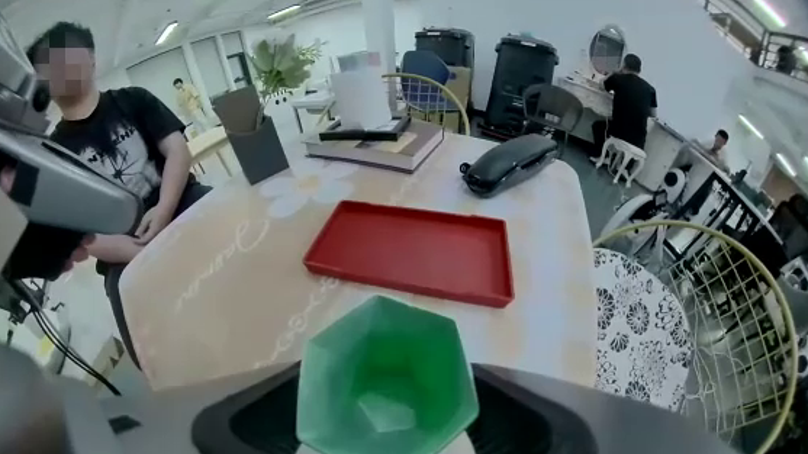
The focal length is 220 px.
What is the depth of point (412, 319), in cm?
8.8
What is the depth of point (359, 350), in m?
0.093
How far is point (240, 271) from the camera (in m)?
0.222
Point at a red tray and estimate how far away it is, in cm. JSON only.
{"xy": [430, 253], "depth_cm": 21.9}
